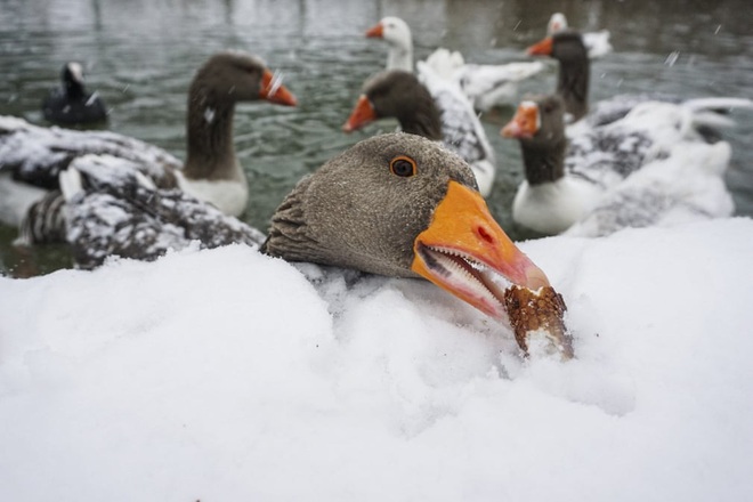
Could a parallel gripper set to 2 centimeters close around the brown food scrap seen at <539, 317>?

no

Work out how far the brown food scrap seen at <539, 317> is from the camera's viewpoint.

approx. 397 millimeters

